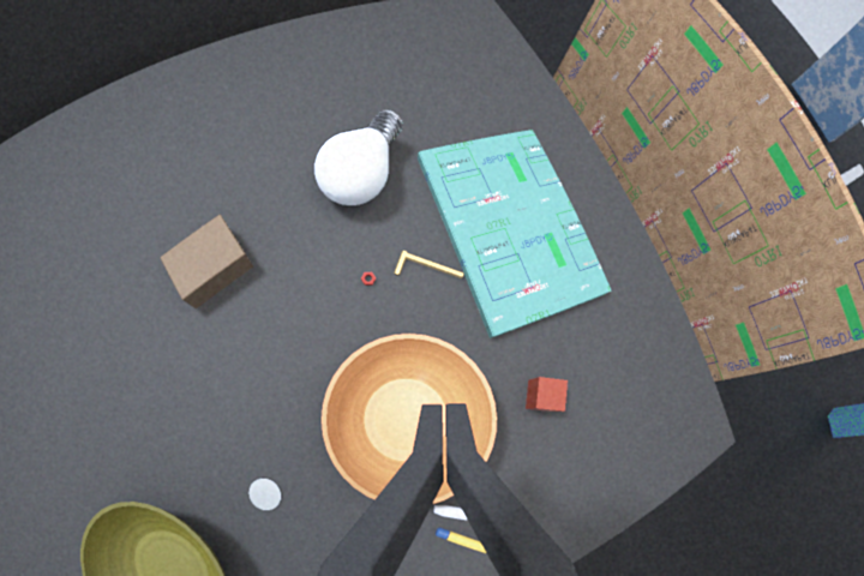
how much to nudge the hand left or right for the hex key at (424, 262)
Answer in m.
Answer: left 0.014 metres
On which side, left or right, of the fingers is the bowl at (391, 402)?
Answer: left
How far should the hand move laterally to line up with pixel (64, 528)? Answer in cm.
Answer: left 32.2 centimetres
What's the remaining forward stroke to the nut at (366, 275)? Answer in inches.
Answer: 7.8 inches
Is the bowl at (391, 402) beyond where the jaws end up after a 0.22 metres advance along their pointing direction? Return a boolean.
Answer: false
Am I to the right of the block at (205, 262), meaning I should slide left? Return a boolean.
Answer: true
